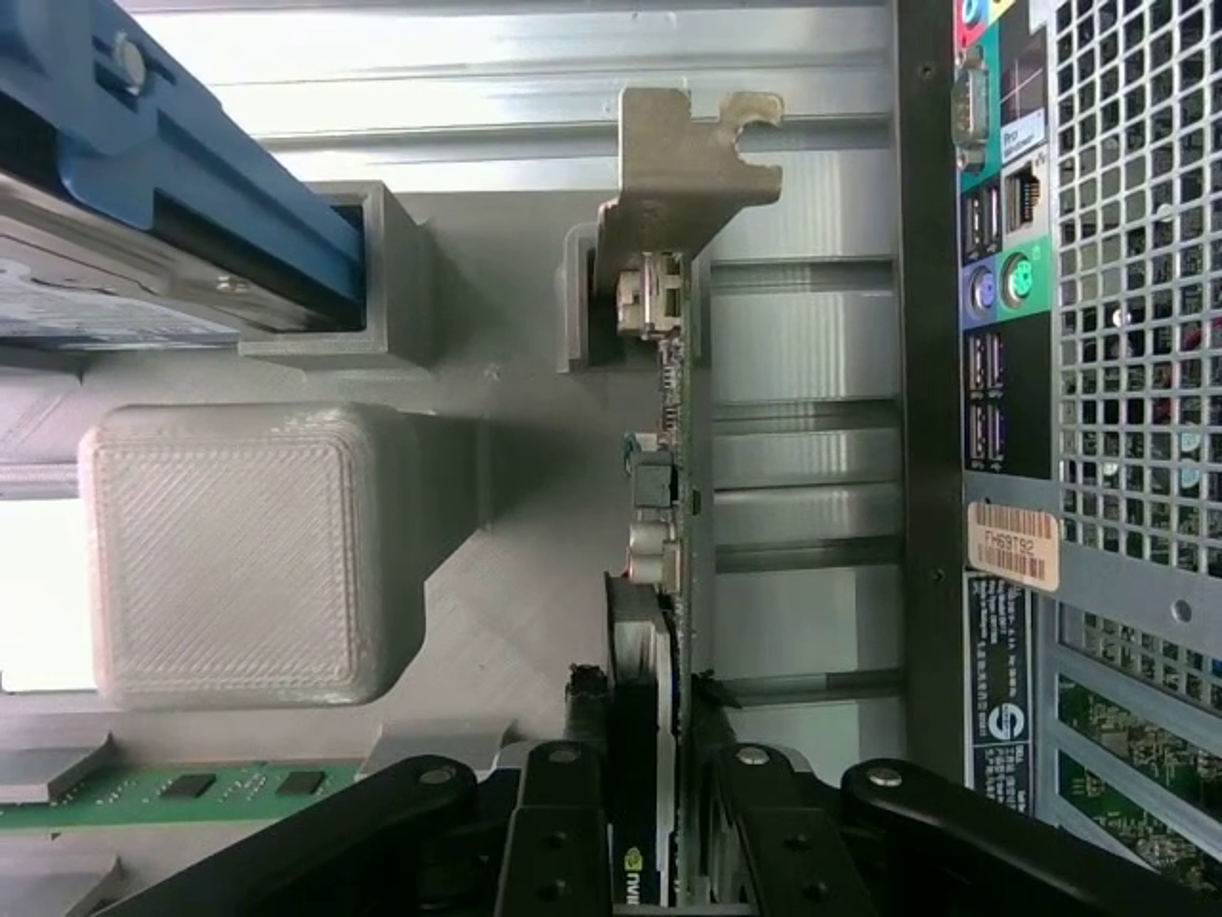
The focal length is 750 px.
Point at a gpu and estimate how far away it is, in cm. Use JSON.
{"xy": [671, 478], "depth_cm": 14.3}
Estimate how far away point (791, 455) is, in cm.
21.7
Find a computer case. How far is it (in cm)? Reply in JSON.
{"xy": [938, 381], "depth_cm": 19.9}
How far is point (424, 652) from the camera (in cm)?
21.1
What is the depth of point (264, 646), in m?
0.068
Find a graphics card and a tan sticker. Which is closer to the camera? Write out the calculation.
Graphics card: pixel (648, 765), depth ≈ 13.0 cm
Tan sticker: pixel (1014, 547), depth ≈ 17.8 cm
Depths: 13.0 < 17.8
Answer: graphics card
